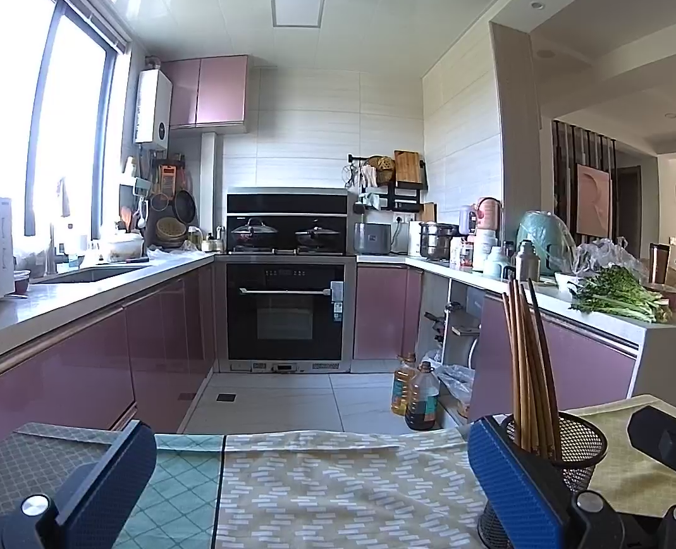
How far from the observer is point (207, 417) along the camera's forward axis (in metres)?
1.828

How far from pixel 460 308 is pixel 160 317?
1.350 metres

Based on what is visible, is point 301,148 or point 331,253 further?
point 301,148

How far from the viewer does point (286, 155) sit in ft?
9.509

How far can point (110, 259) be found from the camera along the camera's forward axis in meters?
1.814

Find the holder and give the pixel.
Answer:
(577,460)

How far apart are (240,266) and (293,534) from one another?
7.369 feet

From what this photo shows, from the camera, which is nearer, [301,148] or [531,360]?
[531,360]

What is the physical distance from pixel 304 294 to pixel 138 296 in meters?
1.384

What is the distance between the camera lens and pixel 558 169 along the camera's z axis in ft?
10.638

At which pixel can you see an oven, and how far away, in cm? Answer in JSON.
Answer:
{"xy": [285, 307], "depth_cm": 247.2}

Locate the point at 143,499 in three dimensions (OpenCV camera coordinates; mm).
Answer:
(-169, 194, 267)

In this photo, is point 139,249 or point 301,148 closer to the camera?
point 139,249

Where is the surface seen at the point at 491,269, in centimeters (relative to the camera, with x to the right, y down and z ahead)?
(67.2, -3.3, 161.4)

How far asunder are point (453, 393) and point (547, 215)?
0.976 m

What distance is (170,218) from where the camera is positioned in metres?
2.647

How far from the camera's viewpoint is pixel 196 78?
248.5 cm

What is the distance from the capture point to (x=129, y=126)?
2110 millimetres

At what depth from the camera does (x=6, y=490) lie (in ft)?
0.716
